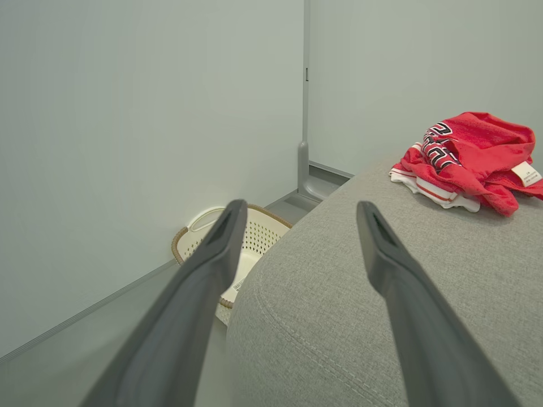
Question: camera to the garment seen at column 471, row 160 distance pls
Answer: approx. 0.356 m

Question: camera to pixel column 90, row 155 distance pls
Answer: approx. 0.472 m

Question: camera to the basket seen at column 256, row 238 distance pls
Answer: approx. 0.741 m

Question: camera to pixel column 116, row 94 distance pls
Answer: approx. 0.462 m

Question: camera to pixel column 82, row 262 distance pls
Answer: approx. 0.530 m

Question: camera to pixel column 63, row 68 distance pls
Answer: approx. 0.402 m

